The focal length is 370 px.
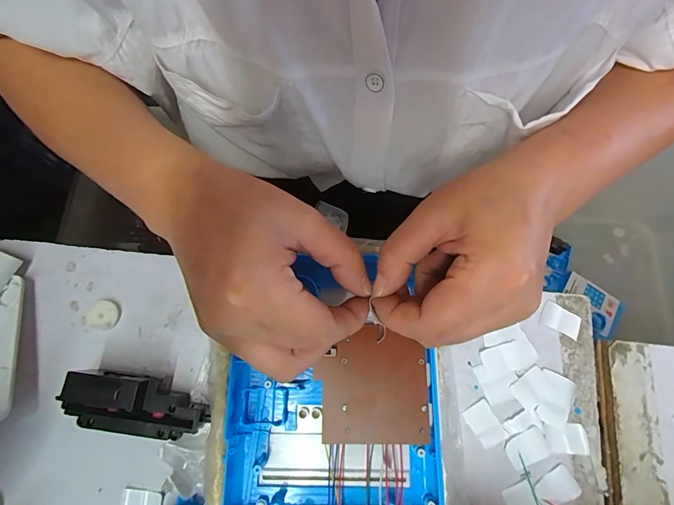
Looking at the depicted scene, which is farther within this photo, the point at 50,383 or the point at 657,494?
the point at 50,383

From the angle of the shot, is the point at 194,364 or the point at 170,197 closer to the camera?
the point at 170,197

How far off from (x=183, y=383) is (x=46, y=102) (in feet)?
0.703

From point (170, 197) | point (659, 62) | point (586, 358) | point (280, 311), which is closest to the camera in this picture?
point (280, 311)

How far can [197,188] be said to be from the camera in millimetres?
186

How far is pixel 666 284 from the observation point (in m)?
0.852

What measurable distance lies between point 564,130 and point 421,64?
0.090 m

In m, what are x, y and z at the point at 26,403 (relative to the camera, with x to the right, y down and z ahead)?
(-0.231, 0.112, 0.277)

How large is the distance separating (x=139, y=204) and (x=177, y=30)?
0.111 meters

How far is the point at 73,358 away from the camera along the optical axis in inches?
11.31

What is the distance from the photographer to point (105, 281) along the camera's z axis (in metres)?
0.305

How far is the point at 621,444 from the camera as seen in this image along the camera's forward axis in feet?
0.830

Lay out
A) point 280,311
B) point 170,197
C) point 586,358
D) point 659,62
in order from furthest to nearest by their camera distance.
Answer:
1. point 586,358
2. point 659,62
3. point 170,197
4. point 280,311

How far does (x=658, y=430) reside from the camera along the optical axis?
0.836 feet

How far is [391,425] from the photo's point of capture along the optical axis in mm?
236

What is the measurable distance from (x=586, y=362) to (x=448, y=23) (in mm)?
255

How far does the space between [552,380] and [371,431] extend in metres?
0.144

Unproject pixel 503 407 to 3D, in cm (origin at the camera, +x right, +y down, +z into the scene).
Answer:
(12.2, 11.4, 27.2)

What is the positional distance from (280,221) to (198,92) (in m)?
0.123

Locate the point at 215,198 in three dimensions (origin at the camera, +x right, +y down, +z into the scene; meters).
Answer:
(-0.059, -0.026, 0.180)

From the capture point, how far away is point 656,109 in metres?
0.238

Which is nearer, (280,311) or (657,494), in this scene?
(280,311)

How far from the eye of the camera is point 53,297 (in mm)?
300
